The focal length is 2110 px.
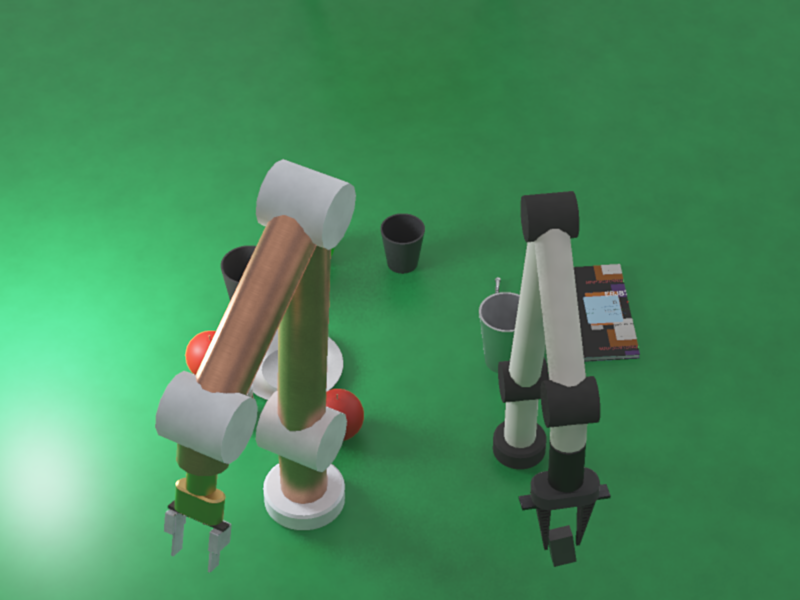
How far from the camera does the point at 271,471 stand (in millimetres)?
3220

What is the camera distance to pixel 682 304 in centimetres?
351.8

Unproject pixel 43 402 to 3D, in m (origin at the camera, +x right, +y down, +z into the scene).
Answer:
(-0.568, 0.163, 3.363)

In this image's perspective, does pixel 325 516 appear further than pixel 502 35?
No

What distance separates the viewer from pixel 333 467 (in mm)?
3226

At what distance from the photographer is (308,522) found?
10.393ft

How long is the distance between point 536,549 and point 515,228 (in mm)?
694

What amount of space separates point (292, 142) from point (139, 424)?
0.705 metres

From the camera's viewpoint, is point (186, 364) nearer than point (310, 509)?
No

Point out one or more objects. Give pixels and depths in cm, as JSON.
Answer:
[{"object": "block", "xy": [561, 546], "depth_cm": 295.3}]

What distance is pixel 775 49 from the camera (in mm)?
3987

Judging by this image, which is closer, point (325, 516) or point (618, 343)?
point (325, 516)

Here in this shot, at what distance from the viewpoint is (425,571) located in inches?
123.29

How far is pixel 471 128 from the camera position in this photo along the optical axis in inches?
150.69

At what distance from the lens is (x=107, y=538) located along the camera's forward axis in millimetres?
3174

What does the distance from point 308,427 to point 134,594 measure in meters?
0.360

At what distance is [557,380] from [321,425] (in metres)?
0.435

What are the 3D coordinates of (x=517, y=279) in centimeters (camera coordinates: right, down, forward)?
(19.8, -3.5, 355.8)
